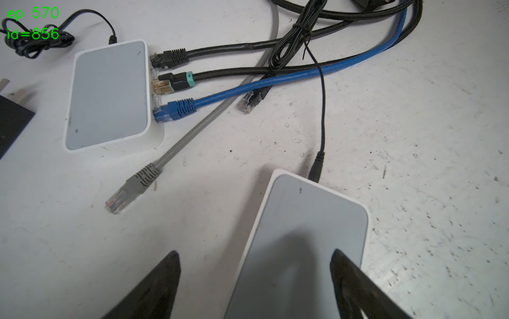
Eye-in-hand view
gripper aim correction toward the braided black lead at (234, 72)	Left by 1 in, up by 3 in.
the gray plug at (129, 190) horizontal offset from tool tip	Left by 4 in.
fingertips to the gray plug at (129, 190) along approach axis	2 in.
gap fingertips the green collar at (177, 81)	6 in.
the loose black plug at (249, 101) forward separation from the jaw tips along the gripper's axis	4 in.
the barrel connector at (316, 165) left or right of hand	Right.
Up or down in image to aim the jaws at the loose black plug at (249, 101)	Up.
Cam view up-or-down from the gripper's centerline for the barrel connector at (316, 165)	Up.
